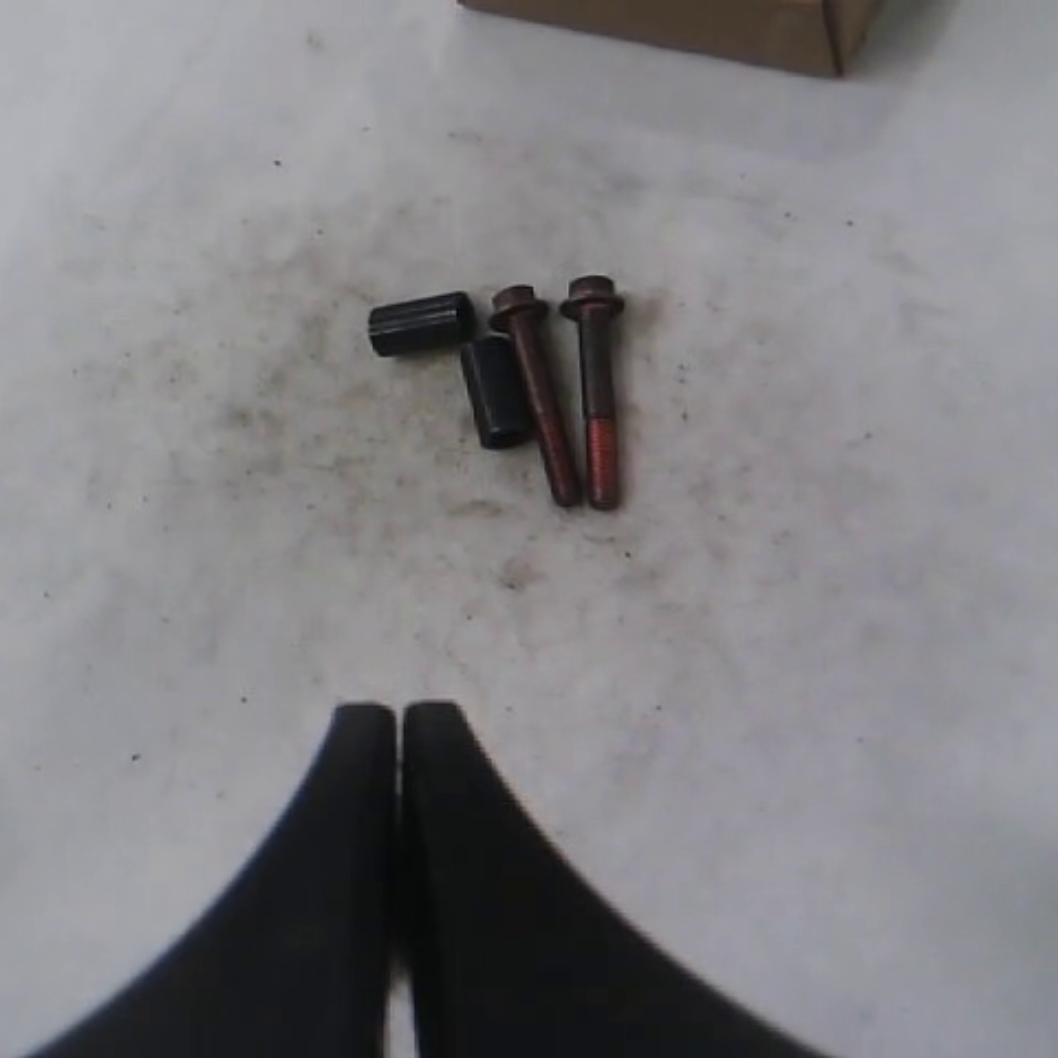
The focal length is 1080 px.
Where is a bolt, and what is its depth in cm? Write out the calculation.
Location: (516, 318)
Endpoints: (513, 288), (553, 501)
Span in pixels = √((553 - 513)² + (501 - 288)²) = 217 px
Actual span ≈ 7.1 cm
Depth = focal length × actual span / span in pixels = 1080 × 7.1 / 217 = 35.3 cm
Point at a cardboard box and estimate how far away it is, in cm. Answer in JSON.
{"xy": [790, 34], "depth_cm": 33.0}
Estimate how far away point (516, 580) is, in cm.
34.3
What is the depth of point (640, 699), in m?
0.316
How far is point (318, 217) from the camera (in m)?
0.419
